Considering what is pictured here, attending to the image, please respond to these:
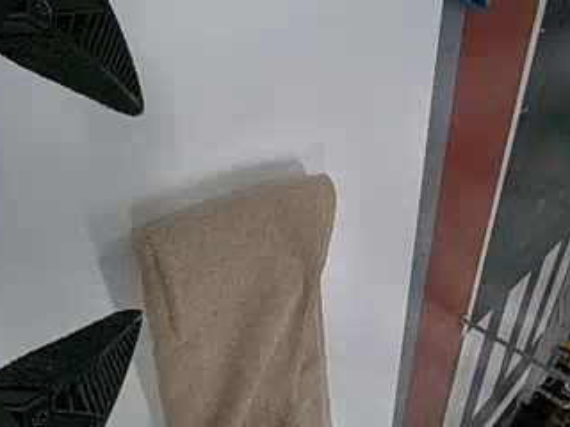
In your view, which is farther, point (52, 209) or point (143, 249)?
point (143, 249)

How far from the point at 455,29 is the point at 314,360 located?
188.2 centimetres

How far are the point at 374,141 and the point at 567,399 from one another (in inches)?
331.23

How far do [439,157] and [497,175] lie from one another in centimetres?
94.3

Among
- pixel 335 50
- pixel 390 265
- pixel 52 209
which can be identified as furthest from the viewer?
pixel 390 265

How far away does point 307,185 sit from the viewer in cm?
33.2

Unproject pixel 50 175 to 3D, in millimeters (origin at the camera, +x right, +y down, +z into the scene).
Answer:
(-139, -23, 232)

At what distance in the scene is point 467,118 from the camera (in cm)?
217.5

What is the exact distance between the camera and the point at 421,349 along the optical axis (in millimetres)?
2951

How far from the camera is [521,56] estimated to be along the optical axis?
2345 mm

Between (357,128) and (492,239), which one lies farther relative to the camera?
(492,239)

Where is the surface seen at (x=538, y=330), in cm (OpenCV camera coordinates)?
(382.4, 175.8, 565.7)

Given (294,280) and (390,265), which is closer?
(294,280)

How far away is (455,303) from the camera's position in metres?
3.08

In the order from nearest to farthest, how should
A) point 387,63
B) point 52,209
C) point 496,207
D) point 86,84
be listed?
point 86,84
point 52,209
point 387,63
point 496,207

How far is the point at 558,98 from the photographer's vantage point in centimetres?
303.6

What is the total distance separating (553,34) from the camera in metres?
2.54

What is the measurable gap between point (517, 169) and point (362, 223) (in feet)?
10.17

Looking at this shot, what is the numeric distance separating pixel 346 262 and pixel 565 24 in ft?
10.43

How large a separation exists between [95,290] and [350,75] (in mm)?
279

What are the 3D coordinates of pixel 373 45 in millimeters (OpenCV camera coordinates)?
(84, -159, 361)

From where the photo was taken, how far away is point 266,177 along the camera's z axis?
1.106 feet

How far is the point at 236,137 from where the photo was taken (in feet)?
0.99
